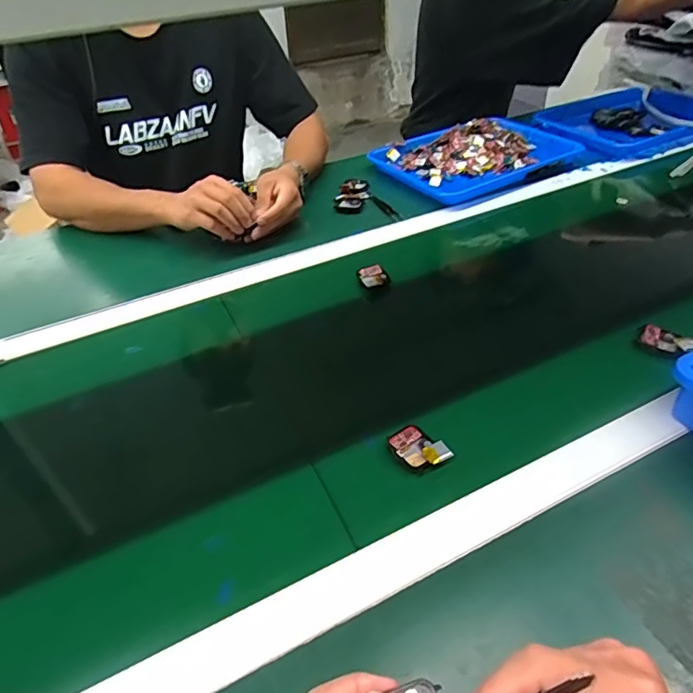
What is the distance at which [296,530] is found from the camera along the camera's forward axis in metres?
0.42

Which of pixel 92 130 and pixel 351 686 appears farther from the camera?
pixel 92 130

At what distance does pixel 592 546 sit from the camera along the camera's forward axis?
392 millimetres

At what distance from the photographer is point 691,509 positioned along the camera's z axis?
0.42m

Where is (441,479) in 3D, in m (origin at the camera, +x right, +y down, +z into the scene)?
(0.082, 0.115, 0.445)

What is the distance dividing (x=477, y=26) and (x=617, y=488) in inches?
36.85

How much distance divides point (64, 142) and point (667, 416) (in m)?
0.94

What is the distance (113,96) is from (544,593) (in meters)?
0.93

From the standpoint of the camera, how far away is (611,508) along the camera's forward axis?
16.26 inches

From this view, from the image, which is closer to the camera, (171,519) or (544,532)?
(544,532)

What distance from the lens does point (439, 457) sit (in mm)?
453

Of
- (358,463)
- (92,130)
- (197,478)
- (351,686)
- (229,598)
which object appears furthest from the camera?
(197,478)

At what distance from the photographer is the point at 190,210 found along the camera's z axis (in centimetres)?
71.3

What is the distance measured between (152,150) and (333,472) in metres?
0.73

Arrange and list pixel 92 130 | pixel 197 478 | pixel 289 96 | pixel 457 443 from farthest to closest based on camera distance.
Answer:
pixel 197 478, pixel 289 96, pixel 92 130, pixel 457 443

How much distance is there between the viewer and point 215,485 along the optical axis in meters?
1.11

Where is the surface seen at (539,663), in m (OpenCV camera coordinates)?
(0.091, 0.150, 0.244)

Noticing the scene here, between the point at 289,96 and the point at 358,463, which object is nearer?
the point at 358,463

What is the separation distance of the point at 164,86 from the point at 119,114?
89 millimetres

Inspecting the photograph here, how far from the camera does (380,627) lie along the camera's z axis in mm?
363

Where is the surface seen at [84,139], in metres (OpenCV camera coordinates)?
(-0.439, -0.347, 0.863)

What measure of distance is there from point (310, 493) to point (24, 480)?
47.9 cm

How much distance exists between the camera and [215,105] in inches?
36.55
